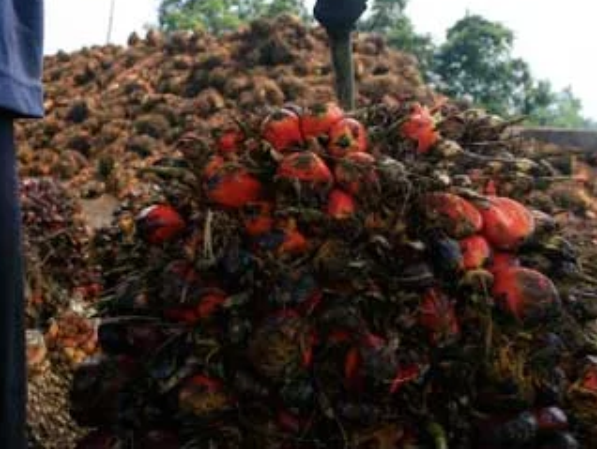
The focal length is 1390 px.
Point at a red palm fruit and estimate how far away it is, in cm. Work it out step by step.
Pixel: (526, 295)
Endpoints: (494, 278), (558, 312)
Size in pixels = √((558 - 494)² + (312 - 278)²) = 72 px
Real size ≈ 4.6 cm
Depth = focal length · real size / size in pixels = 1390 · 4.6 / 72 = 88.8 cm
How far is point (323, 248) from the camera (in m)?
0.877
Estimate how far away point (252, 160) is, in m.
0.916
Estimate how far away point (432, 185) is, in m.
0.909
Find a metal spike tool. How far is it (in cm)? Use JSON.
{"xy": [336, 4], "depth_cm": 93.2}
